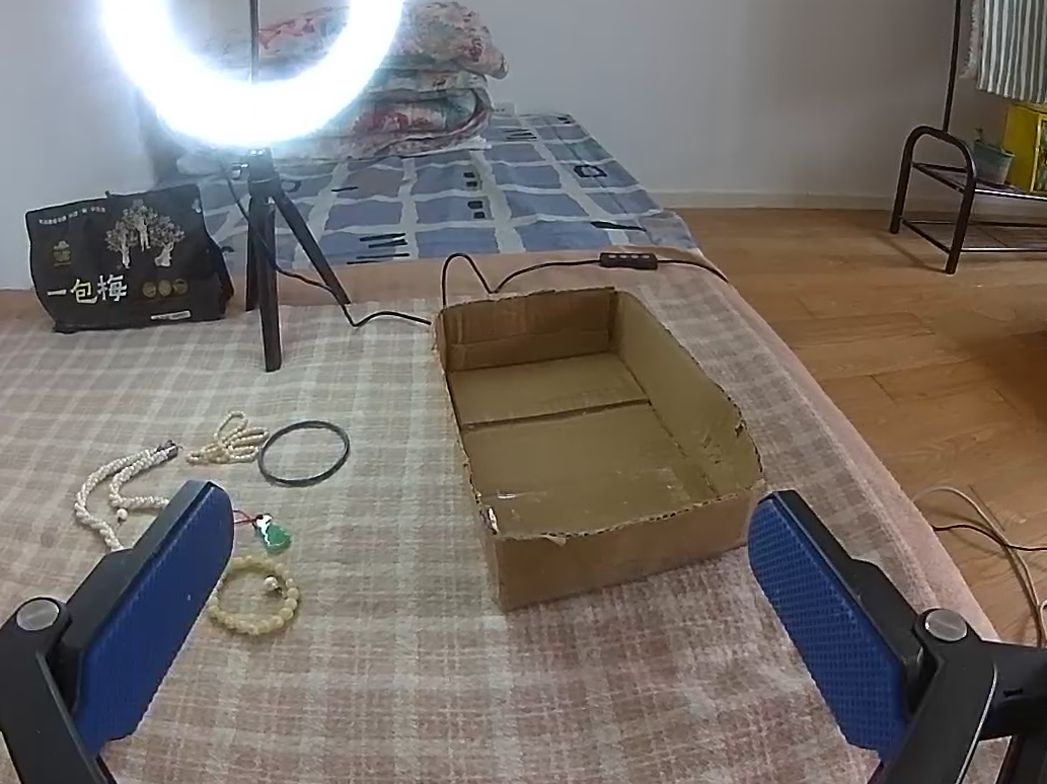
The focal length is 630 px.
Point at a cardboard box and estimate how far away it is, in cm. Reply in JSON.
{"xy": [612, 466], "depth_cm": 42.4}
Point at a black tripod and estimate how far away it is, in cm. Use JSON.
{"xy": [269, 201], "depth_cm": 57.0}
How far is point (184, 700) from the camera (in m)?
0.26
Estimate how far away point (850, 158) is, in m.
1.87
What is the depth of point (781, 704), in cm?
24.7
